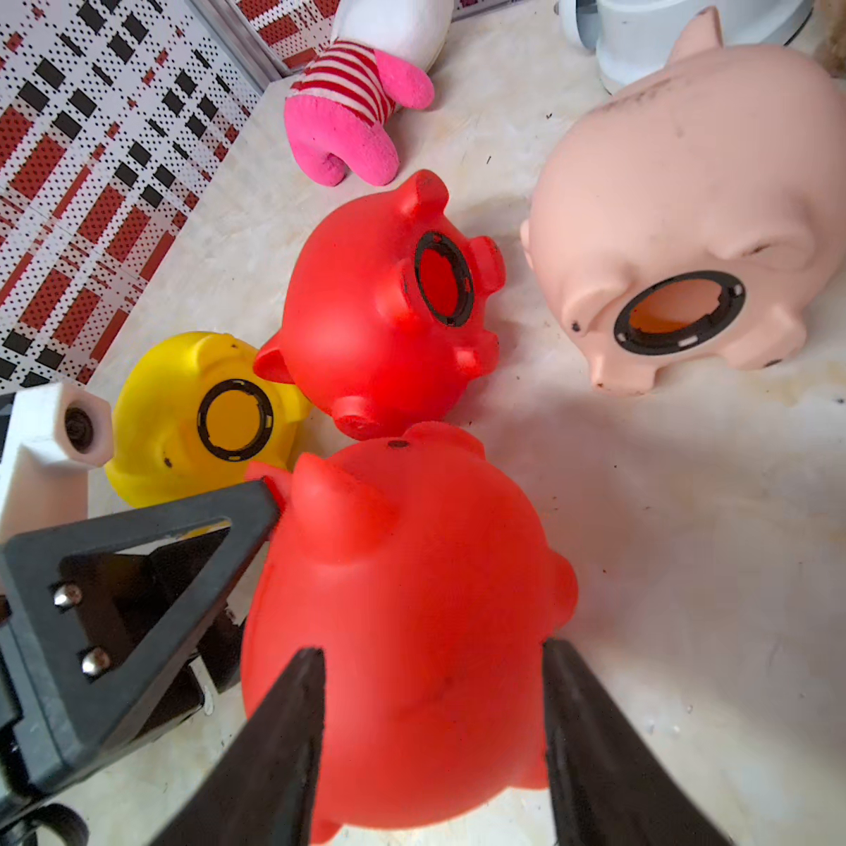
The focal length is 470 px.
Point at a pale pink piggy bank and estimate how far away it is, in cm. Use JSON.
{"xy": [701, 192], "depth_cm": 14.9}
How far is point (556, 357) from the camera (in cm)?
25.5
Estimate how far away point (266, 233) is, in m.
0.480
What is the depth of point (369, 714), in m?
0.111
